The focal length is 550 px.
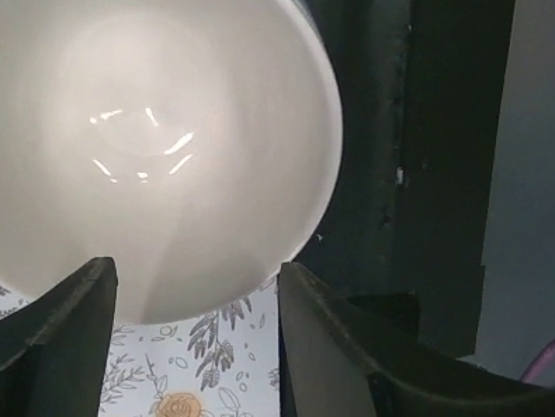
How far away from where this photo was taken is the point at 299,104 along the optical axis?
0.157 meters

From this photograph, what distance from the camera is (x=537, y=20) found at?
11.46 inches

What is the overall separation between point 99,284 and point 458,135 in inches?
9.05

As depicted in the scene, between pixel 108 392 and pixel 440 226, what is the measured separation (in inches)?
8.05

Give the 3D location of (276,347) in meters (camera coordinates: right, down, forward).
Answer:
(-0.002, 0.079, 0.316)

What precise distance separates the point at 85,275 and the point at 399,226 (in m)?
0.216

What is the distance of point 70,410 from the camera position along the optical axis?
97 mm

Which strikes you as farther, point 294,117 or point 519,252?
point 519,252

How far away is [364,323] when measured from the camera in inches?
4.04

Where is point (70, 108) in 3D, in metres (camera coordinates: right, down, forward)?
(-0.071, -0.034, 0.181)

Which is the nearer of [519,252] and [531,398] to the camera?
[531,398]

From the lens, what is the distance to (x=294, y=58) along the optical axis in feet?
0.485

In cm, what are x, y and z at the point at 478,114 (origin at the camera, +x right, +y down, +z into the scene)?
(10.2, -4.9, 30.0)

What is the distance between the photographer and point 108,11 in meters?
0.169

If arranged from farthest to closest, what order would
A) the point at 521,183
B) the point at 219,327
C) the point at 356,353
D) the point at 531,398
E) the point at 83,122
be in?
1. the point at 521,183
2. the point at 219,327
3. the point at 83,122
4. the point at 356,353
5. the point at 531,398

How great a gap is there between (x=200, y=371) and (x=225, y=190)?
0.151 metres

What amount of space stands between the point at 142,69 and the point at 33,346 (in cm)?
12.8

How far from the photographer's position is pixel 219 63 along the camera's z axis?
18.1 centimetres

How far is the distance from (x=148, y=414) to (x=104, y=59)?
21.0 centimetres

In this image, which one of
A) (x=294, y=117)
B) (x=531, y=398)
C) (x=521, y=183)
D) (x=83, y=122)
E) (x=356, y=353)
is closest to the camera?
(x=531, y=398)

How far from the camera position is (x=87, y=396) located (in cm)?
11.1

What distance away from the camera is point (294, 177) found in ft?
0.549
